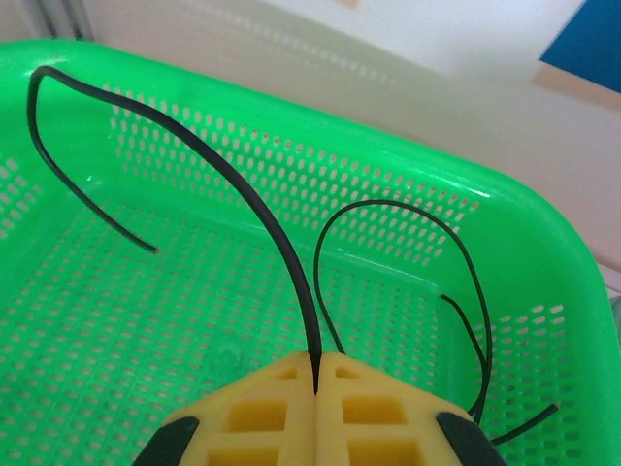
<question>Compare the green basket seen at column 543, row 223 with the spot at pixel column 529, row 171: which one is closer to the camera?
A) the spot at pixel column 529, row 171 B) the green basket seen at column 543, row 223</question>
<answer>B</answer>
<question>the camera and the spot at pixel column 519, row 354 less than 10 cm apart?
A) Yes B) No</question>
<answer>B</answer>
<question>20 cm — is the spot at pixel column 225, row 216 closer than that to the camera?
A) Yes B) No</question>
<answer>B</answer>
